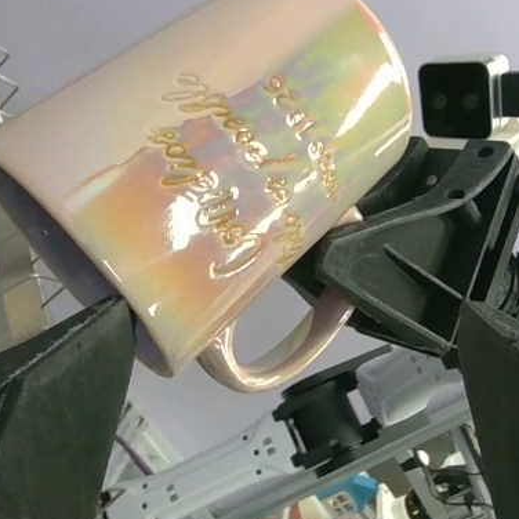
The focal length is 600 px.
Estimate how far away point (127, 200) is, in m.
0.139
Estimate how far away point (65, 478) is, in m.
0.105
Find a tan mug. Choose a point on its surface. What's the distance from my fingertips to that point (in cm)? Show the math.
Where the fingertips would meet: pixel (294, 305), depth: about 14.9 cm
Tan mug: pixel (177, 174), depth: about 14.5 cm
Ahead = object depth - fingertip depth = 14.5 - 14.9 = -0.4 cm
Right of the fingertips: about -2.9 cm
Down from the fingertips: about -3.2 cm
Straight-line distance = sqrt(ahead^2 + right^2 + down^2) = sqrt((-0.4)^2 + (-2.9)^2 + (-3.2)^2) = 4.3 cm
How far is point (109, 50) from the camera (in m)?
0.768
